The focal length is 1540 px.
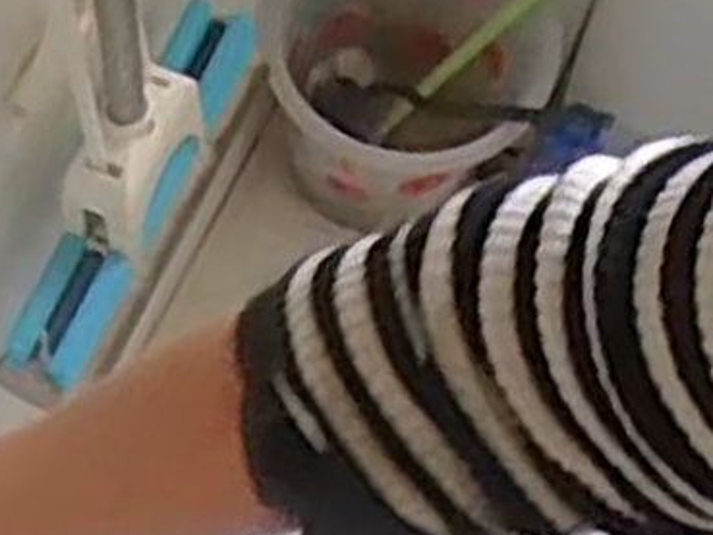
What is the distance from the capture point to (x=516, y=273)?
1.199 feet

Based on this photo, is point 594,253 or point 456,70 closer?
point 594,253

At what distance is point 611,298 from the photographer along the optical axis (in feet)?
1.112

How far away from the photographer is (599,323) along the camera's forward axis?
0.339 meters

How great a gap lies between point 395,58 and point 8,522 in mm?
1021

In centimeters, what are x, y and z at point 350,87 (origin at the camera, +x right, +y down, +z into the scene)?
(-0.6, -16.5, 144.4)

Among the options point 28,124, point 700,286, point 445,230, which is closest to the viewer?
point 700,286

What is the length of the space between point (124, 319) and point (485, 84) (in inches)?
22.67

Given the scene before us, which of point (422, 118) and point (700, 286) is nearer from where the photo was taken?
point (700, 286)

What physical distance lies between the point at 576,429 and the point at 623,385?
3.1cm

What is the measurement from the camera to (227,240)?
4.782 feet

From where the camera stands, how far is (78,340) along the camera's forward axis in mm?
901

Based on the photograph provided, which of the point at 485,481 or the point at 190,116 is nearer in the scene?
the point at 485,481

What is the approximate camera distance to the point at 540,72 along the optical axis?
1.385 meters

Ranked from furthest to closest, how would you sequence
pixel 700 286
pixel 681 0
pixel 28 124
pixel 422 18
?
pixel 422 18, pixel 681 0, pixel 28 124, pixel 700 286

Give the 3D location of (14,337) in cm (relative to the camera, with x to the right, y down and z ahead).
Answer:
(-20.0, 4.0, 89.2)

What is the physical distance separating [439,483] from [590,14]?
101.8 centimetres

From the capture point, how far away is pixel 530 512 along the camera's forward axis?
40.1 centimetres

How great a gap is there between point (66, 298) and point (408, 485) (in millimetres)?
535

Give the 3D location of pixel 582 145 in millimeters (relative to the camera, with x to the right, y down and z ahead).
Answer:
(194, -105, 1380)

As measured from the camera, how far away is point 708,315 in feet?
1.045

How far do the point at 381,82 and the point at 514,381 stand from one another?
44.05 inches

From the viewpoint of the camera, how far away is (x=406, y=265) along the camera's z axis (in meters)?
0.388
